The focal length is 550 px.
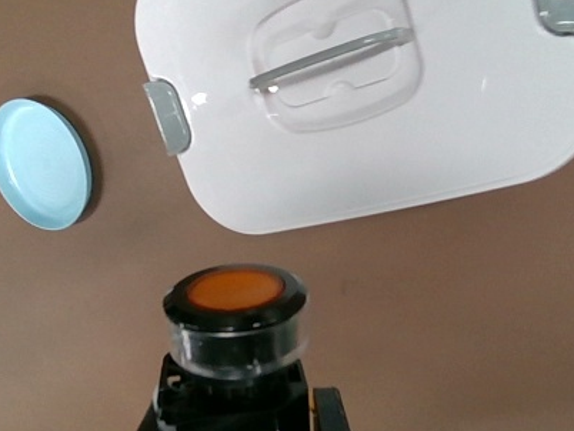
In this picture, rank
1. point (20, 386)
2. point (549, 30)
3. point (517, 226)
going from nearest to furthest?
1. point (549, 30)
2. point (517, 226)
3. point (20, 386)

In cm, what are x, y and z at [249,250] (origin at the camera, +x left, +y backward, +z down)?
(4.6, -67.5, 4.3)

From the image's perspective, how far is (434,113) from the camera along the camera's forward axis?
0.388 metres

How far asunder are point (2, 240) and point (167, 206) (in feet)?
1.132

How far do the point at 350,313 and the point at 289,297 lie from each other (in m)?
0.528

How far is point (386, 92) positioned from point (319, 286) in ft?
1.013

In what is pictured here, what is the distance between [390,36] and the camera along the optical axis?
364 millimetres

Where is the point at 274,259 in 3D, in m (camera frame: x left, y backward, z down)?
(0.015, -0.663, 0.052)

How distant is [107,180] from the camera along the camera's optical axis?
2.414 ft

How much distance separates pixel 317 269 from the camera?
2.114 feet

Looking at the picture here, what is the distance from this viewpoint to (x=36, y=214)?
0.798 metres

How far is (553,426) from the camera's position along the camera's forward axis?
0.587 meters

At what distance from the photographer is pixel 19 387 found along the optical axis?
3.230ft

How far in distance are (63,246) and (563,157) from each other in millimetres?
687

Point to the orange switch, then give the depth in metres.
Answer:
[236,327], 0.120 metres

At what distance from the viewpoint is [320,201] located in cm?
44.6

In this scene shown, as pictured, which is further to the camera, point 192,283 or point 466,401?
point 466,401

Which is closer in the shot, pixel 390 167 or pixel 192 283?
pixel 192 283
